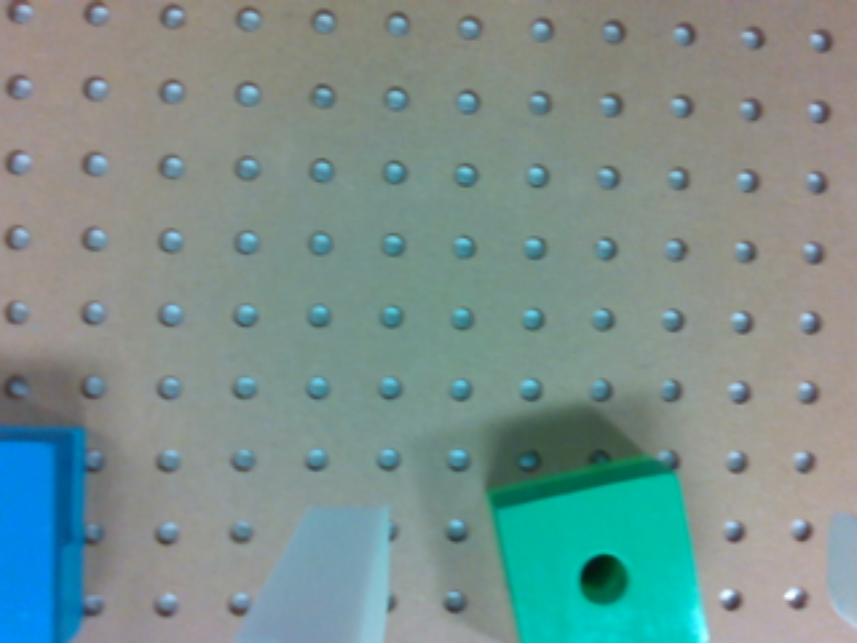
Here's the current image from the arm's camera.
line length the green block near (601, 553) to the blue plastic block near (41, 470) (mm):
177
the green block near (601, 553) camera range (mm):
266
